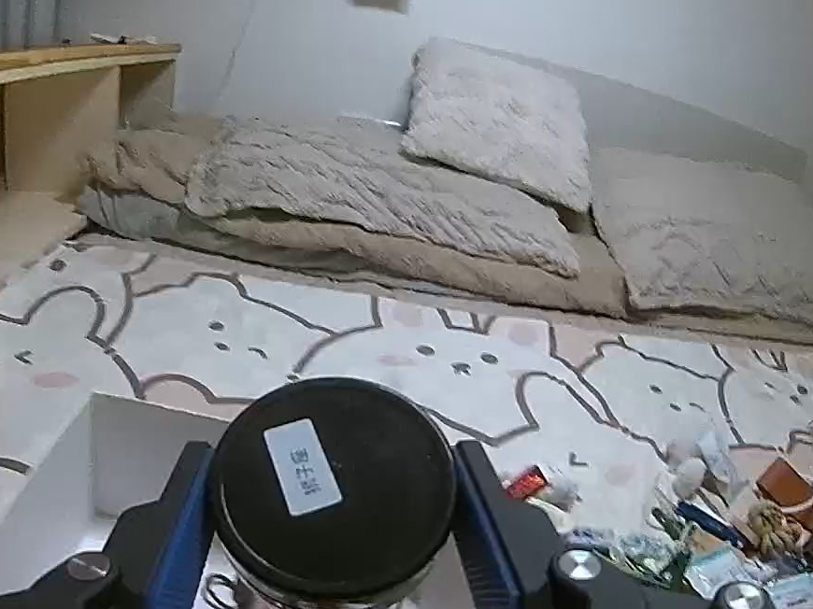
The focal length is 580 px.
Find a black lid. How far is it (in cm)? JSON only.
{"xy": [332, 501], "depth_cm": 10.4}
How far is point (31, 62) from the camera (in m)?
0.62
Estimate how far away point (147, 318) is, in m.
0.70
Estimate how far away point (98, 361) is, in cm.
59.8
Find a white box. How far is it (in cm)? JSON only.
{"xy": [138, 445], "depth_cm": 37.8}
